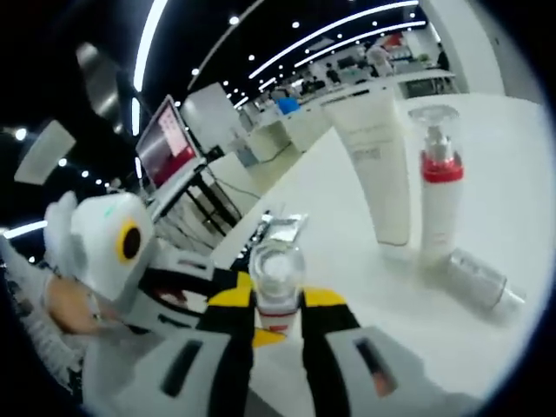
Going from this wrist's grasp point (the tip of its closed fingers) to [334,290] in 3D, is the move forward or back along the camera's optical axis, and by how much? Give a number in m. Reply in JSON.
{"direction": "forward", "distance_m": 0.074}

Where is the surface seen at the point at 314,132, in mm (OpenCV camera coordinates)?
(551, -1165, 2633)

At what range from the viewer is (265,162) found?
3771mm

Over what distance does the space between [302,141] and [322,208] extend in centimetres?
277.8

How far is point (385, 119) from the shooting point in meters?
0.104

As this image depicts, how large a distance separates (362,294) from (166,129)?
64.5cm

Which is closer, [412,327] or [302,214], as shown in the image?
[412,327]

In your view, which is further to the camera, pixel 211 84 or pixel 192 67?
pixel 211 84

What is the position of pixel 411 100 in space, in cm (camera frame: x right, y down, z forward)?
(66.3, -53.4, 60.8)

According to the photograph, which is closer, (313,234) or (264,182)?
(313,234)

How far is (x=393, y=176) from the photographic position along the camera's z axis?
0.128 meters

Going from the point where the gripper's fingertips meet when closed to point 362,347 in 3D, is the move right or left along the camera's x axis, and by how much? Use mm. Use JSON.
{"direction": "right", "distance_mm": 18}

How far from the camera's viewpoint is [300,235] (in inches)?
12.56

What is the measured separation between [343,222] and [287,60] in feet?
17.900

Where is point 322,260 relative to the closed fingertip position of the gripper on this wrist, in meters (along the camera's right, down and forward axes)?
(0.053, 0.022, 0.124)

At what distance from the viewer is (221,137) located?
12.986 ft

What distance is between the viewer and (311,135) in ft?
8.834

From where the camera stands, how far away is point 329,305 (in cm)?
7.8

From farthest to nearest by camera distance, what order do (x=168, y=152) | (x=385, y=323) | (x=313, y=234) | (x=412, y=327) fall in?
(x=168, y=152) > (x=313, y=234) > (x=385, y=323) > (x=412, y=327)

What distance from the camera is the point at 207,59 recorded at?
2680 mm

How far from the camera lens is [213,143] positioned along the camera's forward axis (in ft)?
12.955

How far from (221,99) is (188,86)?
93.7cm

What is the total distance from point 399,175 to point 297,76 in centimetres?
540.7

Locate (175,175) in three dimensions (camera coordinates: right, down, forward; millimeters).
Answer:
(-336, -106, 523)

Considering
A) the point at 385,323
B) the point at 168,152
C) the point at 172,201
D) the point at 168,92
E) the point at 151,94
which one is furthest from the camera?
the point at 168,92

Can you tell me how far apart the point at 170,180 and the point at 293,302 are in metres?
0.603

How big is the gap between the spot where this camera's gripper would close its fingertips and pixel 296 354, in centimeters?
11.3
